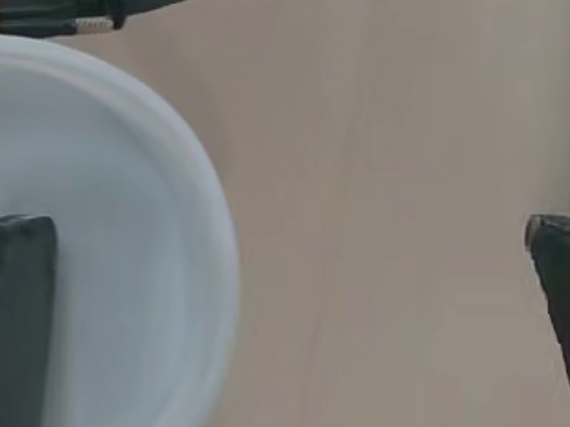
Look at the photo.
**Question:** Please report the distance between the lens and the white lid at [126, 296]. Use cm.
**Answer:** around 10.2 centimetres

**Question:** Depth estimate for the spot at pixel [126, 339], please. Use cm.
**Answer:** around 10.1 centimetres

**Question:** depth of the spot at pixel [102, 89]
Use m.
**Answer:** around 0.092 metres

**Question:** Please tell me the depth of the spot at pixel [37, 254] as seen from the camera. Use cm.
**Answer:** around 8.8 centimetres

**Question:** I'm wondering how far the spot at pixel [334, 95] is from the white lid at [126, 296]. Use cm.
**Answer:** around 24.7 centimetres

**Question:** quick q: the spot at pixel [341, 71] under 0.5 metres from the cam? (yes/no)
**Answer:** yes

